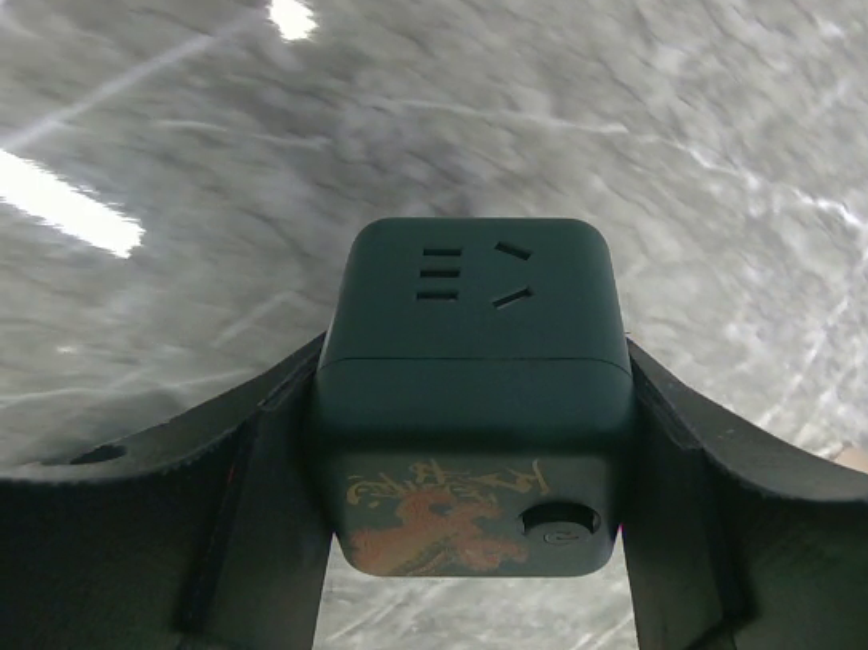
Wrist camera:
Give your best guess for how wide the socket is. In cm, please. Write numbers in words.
five centimetres

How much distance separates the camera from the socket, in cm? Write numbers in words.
ten centimetres

